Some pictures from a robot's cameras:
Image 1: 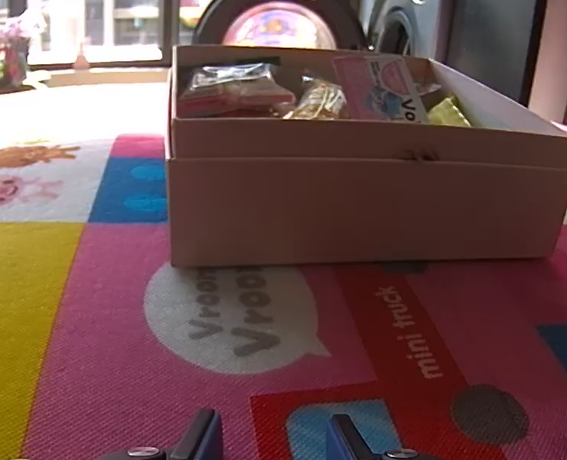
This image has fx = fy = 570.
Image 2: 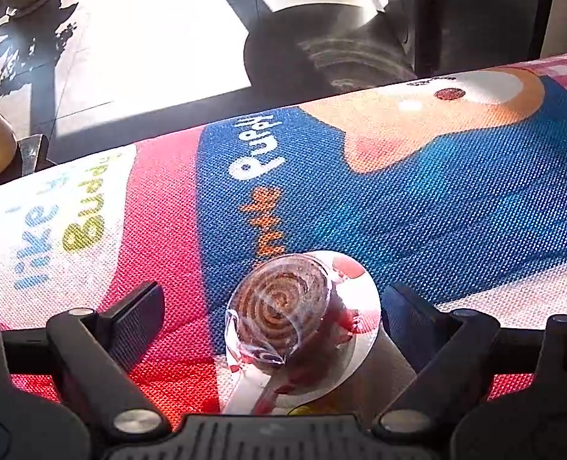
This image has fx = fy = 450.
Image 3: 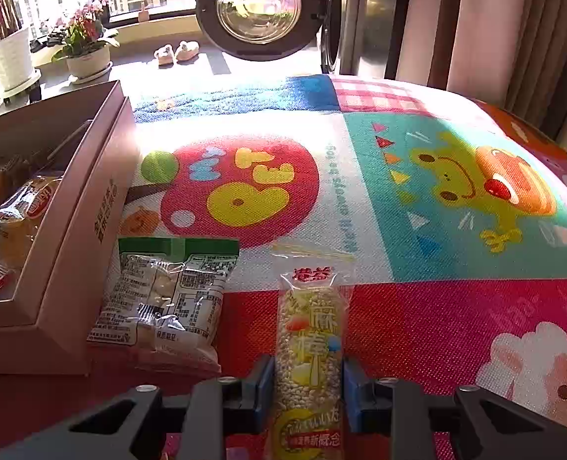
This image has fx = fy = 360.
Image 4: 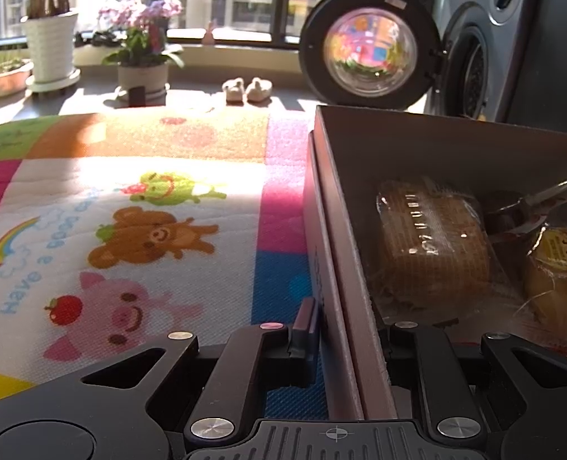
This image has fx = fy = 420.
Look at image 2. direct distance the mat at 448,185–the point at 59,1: 186.7 cm
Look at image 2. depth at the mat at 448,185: 18.4 cm
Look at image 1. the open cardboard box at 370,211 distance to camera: 24.4 cm
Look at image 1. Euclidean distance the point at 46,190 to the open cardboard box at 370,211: 18.0 cm
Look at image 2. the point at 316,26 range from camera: 109.0 cm
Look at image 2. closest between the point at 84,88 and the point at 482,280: the point at 482,280
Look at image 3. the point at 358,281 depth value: 20.2 cm
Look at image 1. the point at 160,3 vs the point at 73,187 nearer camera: the point at 73,187
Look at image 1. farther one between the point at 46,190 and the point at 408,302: the point at 46,190
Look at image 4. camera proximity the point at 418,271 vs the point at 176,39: the point at 418,271
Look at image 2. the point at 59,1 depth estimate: 150.4 cm
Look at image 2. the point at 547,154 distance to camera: 18.1 cm
